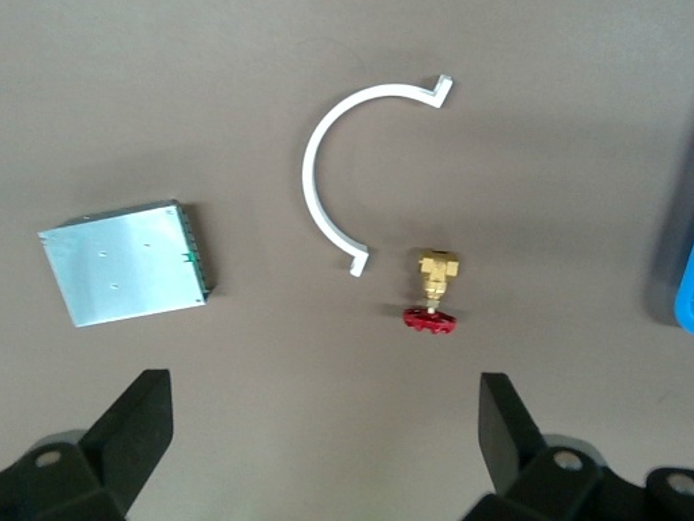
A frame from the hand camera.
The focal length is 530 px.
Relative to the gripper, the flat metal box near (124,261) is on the left.
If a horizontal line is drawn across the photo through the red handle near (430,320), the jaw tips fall below it.
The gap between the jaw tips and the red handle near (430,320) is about 33.6 centimeters.
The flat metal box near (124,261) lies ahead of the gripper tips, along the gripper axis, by 30.9 centimeters.
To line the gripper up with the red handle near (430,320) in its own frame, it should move 7.7 centimeters to the right and 7.5 centimeters down.
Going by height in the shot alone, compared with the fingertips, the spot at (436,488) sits lower.
